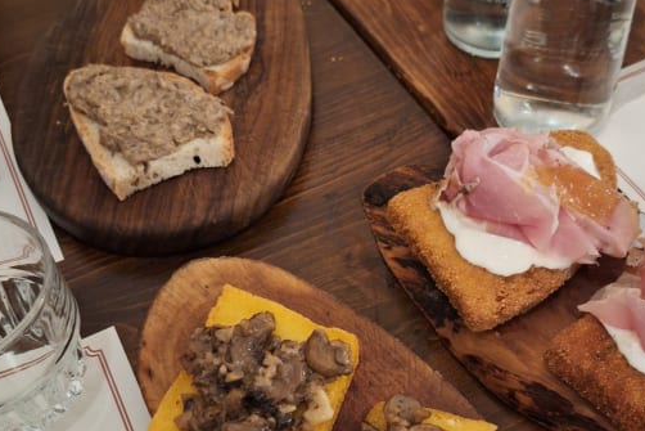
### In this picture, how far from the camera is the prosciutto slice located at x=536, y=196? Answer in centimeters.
44 centimeters from the camera.

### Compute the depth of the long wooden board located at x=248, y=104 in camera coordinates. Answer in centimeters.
Close to 53 centimeters.

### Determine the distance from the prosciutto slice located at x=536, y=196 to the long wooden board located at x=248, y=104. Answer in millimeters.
I'd say 183 millimeters.

